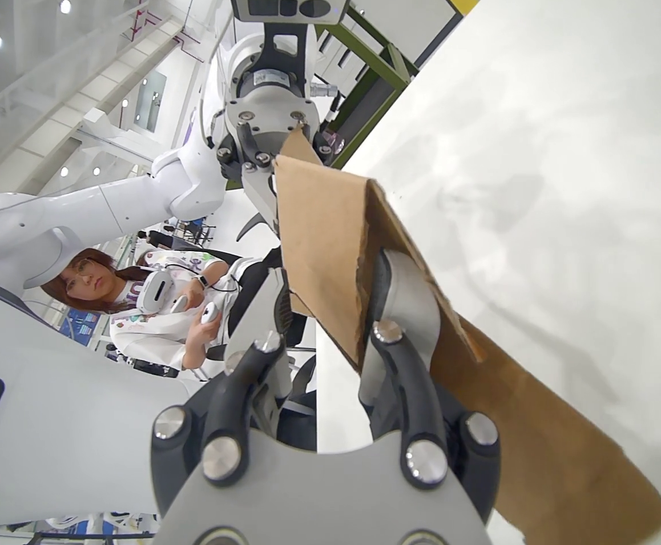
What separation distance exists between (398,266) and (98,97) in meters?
6.92

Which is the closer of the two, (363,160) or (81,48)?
(363,160)

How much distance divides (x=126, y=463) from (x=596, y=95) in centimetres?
69.6

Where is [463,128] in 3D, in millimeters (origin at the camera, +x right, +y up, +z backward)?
(173, 189, -340)

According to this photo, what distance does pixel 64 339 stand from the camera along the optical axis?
0.36 meters

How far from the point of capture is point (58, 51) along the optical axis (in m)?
3.77

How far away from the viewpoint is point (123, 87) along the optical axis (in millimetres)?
4840

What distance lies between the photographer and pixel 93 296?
871mm

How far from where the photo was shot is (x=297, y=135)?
0.20 meters

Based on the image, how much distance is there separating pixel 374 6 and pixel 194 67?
613.6 cm

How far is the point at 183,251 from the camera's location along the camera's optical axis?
105.5 centimetres

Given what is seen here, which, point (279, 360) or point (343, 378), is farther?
point (343, 378)

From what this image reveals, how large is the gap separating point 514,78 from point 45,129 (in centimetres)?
647.8

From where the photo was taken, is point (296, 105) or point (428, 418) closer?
point (428, 418)

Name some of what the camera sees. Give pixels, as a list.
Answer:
- carton [321, 232]

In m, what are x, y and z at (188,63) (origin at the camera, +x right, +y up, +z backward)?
(-2.904, 4.244, -5.240)

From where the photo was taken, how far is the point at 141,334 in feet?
3.01

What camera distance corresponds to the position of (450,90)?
14.78 inches
